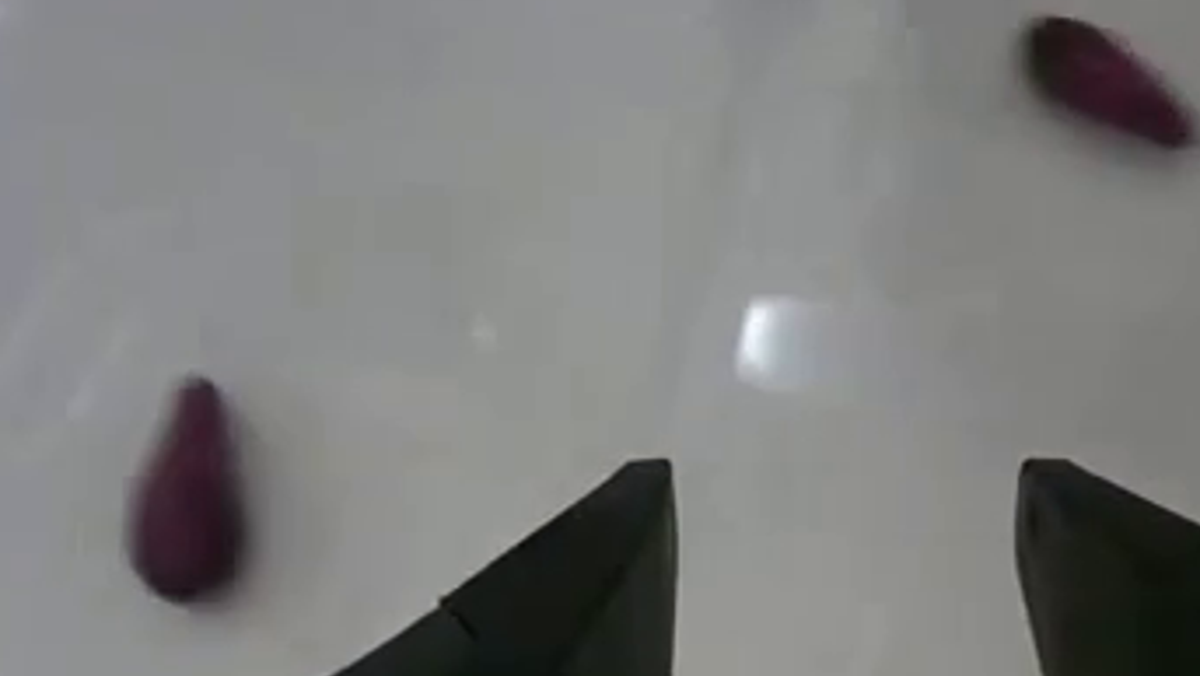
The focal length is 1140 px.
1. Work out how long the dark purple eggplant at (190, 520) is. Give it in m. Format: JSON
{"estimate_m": 0.055}
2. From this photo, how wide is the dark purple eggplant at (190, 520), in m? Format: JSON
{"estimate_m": 0.024}
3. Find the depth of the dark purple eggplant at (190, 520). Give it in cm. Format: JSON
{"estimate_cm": 26.6}
